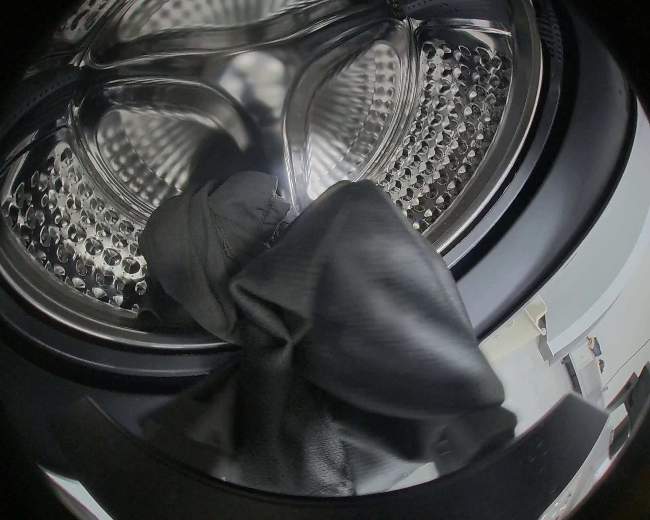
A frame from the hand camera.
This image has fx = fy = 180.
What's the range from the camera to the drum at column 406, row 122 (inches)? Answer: 9.7in
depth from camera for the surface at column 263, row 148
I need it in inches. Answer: 7.6in
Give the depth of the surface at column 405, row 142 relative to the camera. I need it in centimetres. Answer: 26.2cm
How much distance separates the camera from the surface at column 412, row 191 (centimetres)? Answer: 26.4cm
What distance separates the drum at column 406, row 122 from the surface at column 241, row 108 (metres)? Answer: 0.270m
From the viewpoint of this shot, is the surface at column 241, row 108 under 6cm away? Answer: no
